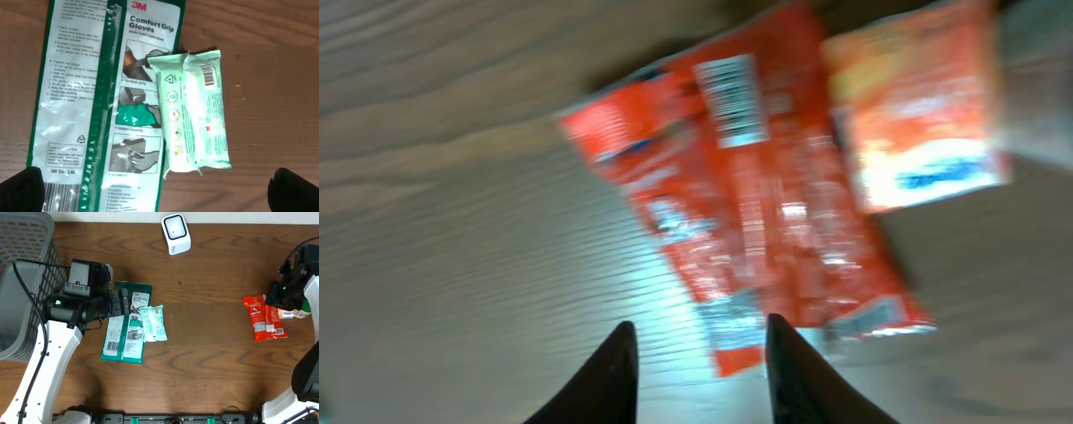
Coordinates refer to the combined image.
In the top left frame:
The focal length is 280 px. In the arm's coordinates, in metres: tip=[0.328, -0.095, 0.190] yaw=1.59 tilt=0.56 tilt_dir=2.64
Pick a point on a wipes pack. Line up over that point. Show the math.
Wipes pack: at (194, 110)
Where the gripper would land: (96, 123)
Gap right in the image ≈ 0.098 m
Gap up in the image ≈ 0.013 m
Image right, in the arm's axes = (cos(yaw), sin(yaw)) = (cos(1.59), sin(1.59)) = (-0.019, 1.000)
Image up, in the arm's axes = (-sin(yaw), cos(yaw)) = (-1.000, -0.019)
Move = gap right × image right + gap up × image up = 0.098 × (-0.019, 1.000) + 0.013 × (-1.000, -0.019) = (-0.015, 0.098) m
Target = tip + move = (0.328, -0.095) + (-0.015, 0.098) = (0.313, 0.003) m
Distance to move = √((-0.015)² + 0.098²) = 0.099 m
Lined up before moving (within 0.02 m)? 0.099 ≥ 0.02, so no
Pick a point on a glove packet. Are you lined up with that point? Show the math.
Glove packet: at (84, 60)
Where the gripper would land: (96, 123)
Gap right in the image ≈ -0.013 m
Gap up in the image ≈ 0.063 m
Image right, in the arm's axes = (cos(yaw), sin(yaw)) = (cos(1.59), sin(1.59)) = (-0.019, 1.000)
Image up, in the arm's axes = (-sin(yaw), cos(yaw)) = (-1.000, -0.019)
Move = gap right × image right + gap up × image up = -0.013 × (-0.019, 1.000) + 0.063 × (-1.000, -0.019) = (-0.063, -0.014) m
Target = tip + move = (0.328, -0.095) + (-0.063, -0.014) = (0.265, -0.109) m
Distance to move = √((-0.063)² + (-0.014)²) = 0.065 m
Lined up (within 0.02 m)? 0.065 ≥ 0.02, so no
